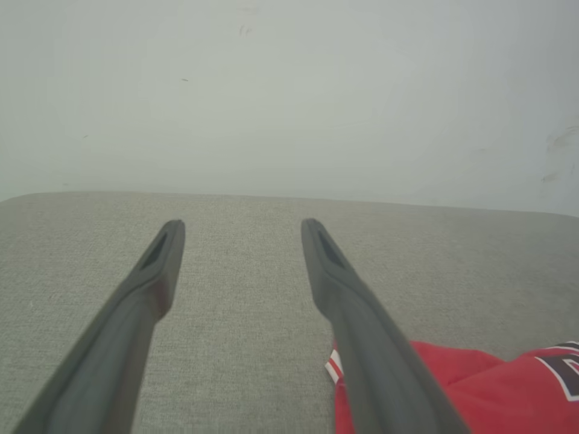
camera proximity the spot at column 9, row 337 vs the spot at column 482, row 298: The spot at column 9, row 337.
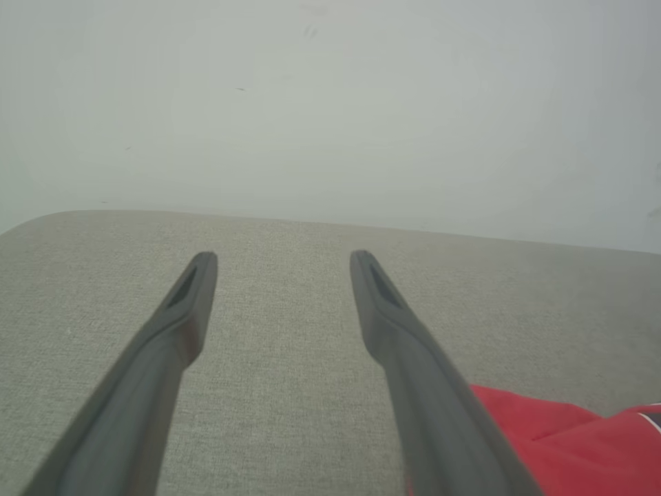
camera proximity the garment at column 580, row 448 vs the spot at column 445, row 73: The garment at column 580, row 448.
